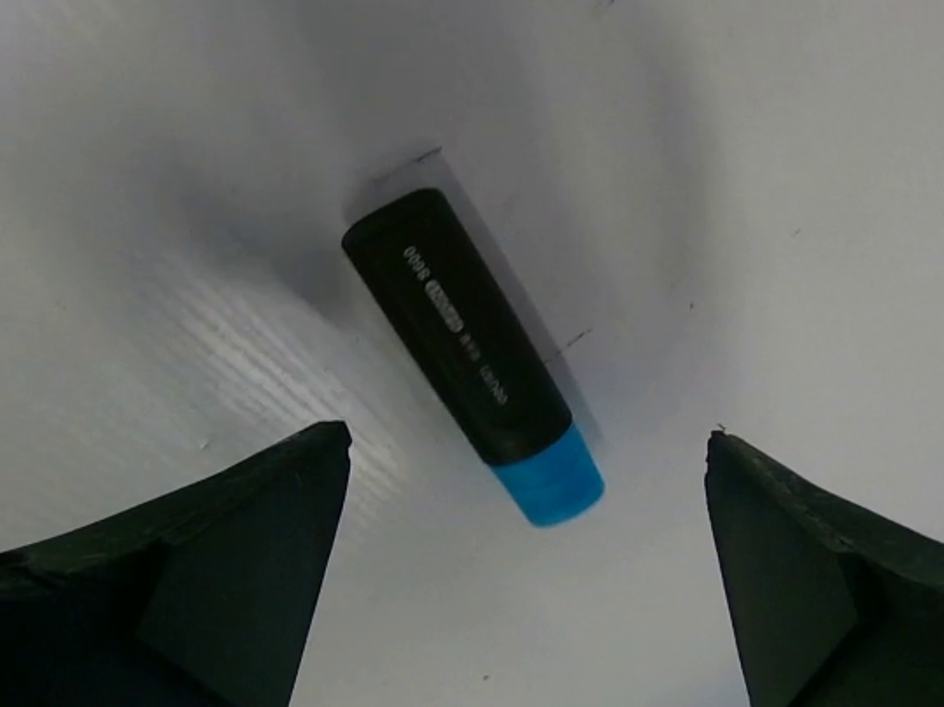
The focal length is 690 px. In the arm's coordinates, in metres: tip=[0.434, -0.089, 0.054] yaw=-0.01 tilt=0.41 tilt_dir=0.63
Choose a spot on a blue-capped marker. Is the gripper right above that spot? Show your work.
Blue-capped marker: pixel (412, 251)
Where the gripper would land: (495, 384)
Error right in the image ~ -0.015 m
Error up in the image ~ 0.037 m
Image right, in the arm's axes = (cos(yaw), sin(yaw)) = (cos(-0.01), sin(-0.01)) = (1.000, -0.010)
Image up, in the arm's axes = (-sin(yaw), cos(yaw)) = (0.010, 1.000)
Move = error right * image right + error up * image up = -0.015 * (1.000, -0.010) + 0.037 * (0.010, 1.000) = (-0.015, 0.037) m
Target = tip + move = (0.434, -0.089) + (-0.015, 0.037) = (0.419, -0.052) m
Distance to move = sqrt((-0.015)**2 + 0.037**2) = 0.040 m
Lined up (within 0.02 m)? 0.040 >= 0.02, so no
